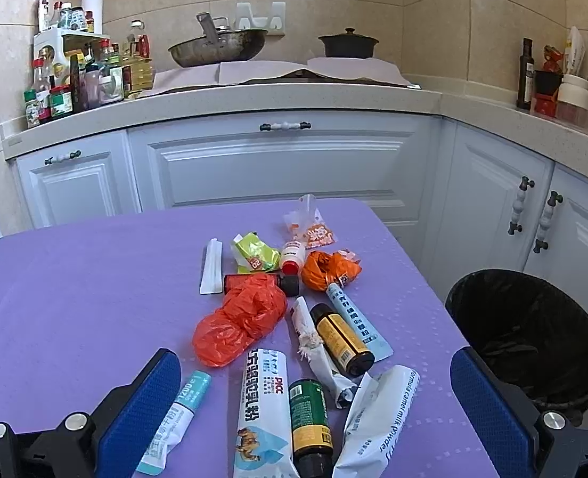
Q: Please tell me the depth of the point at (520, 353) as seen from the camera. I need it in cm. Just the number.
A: 45.1
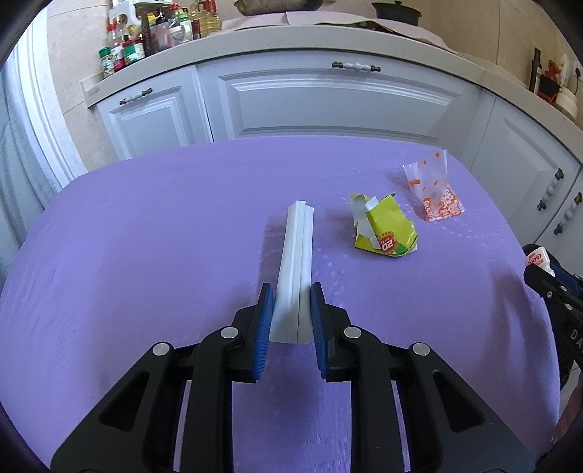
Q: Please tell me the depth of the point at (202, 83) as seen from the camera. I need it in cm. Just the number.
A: 44.6
